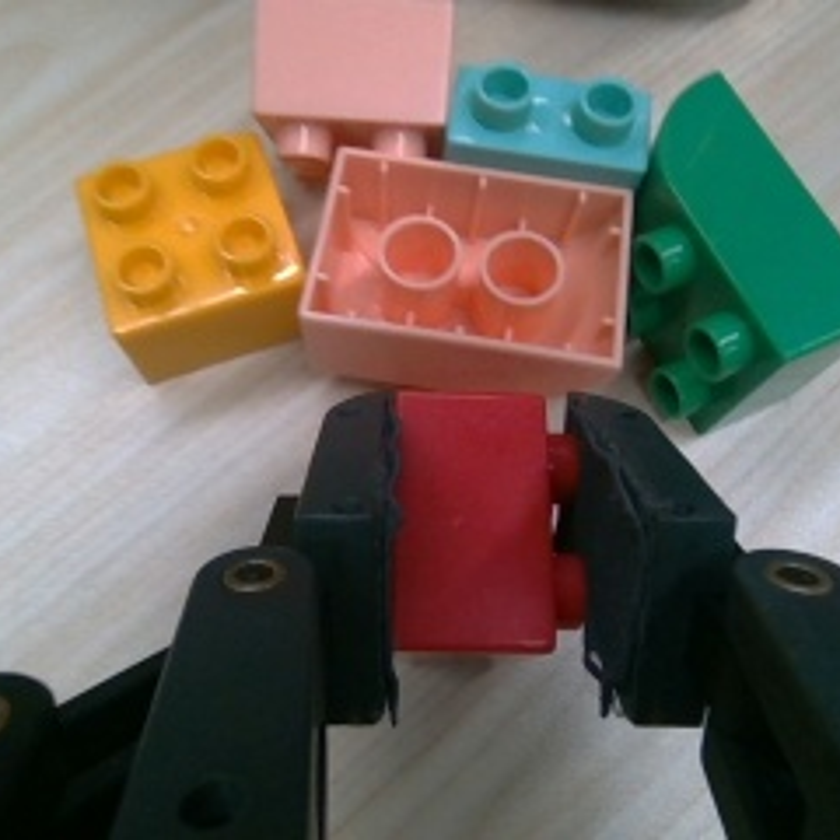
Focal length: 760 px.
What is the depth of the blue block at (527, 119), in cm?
12.0
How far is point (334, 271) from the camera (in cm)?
12.1
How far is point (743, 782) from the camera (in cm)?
6.9
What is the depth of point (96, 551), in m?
0.124
